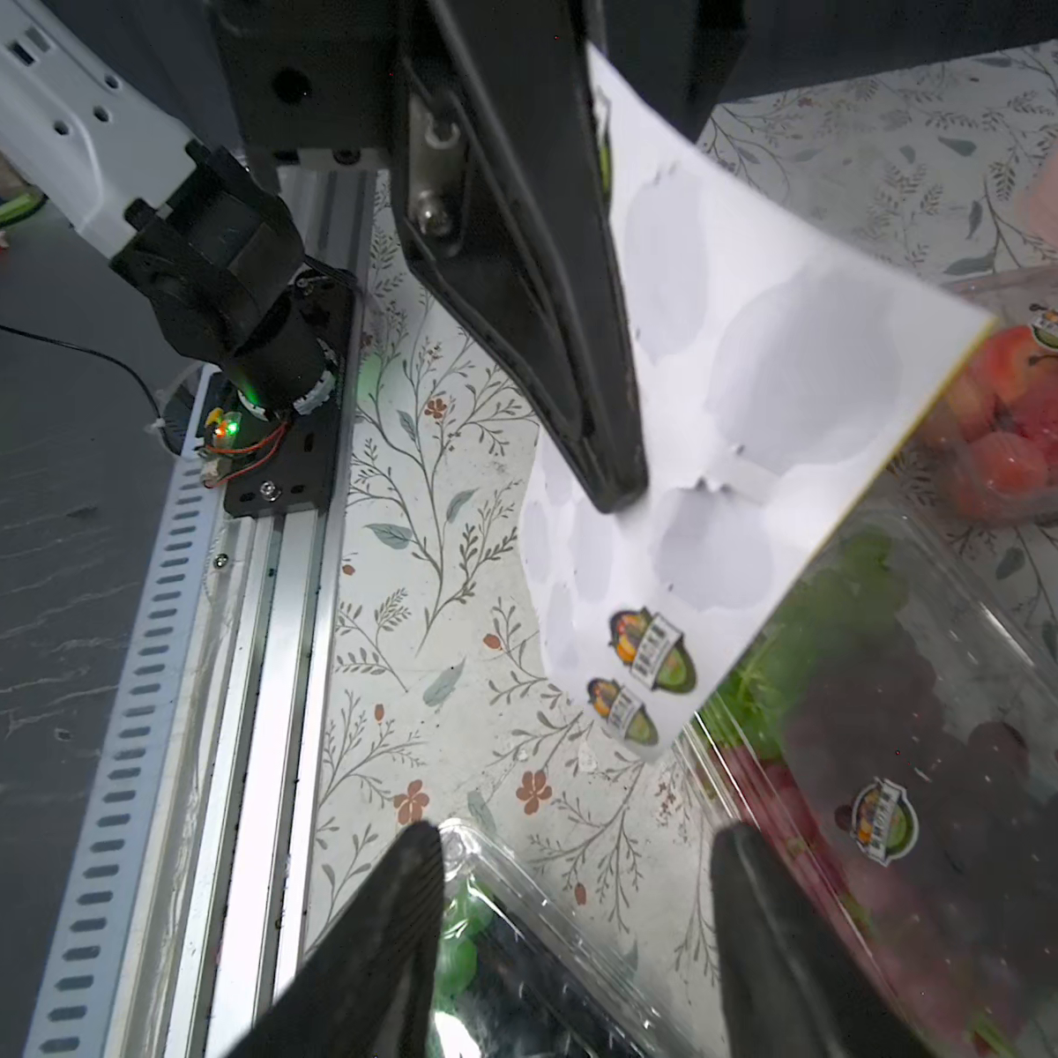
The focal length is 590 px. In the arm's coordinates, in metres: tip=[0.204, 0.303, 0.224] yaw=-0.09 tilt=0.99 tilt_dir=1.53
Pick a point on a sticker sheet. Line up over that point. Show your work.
Sticker sheet: at (802, 350)
Spot straight below the gripper: (624, 879)
Error right in the image ~ 0.027 m
Error up in the image ~ 0.044 m
Image right, in the arm's axes = (cos(yaw), sin(yaw)) = (cos(-0.09), sin(-0.09)) = (0.996, -0.090)
Image up, in the arm's axes = (-sin(yaw), cos(yaw)) = (0.090, 0.996)
Move = error right * image right + error up * image up = 0.027 * (0.996, -0.090) + 0.044 * (0.090, 0.996) = (0.031, 0.041) m
Goal = tip + move = (0.204, 0.303) + (0.031, 0.041) = (0.235, 0.344) m
Distance to move = sqrt(0.031**2 + 0.041**2) = 0.051 m
Lined up before moving (within 0.02 m)? 0.051 >= 0.02, so no
